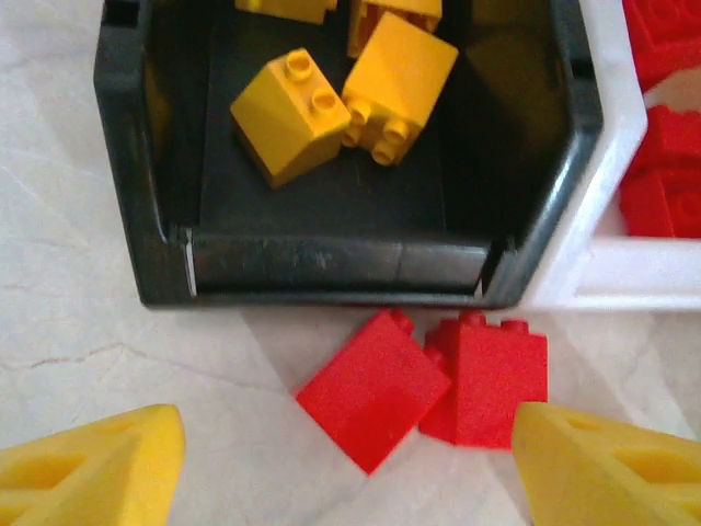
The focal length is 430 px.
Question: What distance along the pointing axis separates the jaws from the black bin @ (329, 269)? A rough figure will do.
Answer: 0.05 meters

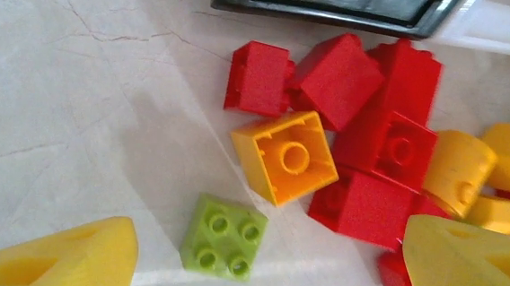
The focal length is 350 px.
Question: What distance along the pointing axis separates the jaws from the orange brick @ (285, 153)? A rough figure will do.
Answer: 0.06 meters

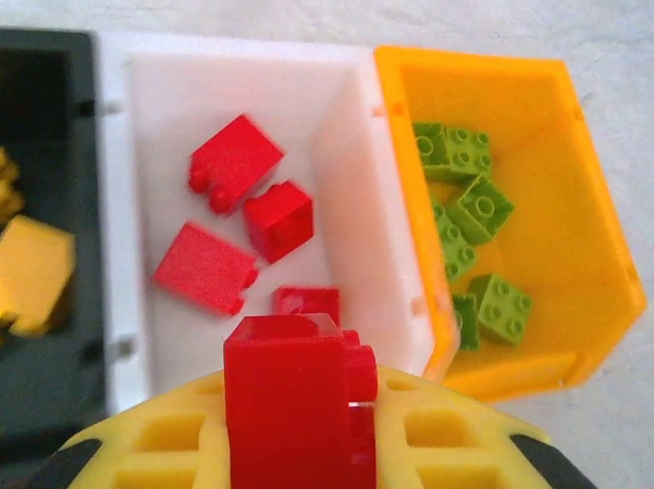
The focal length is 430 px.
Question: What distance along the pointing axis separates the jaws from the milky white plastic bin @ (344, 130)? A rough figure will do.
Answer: 0.15 meters

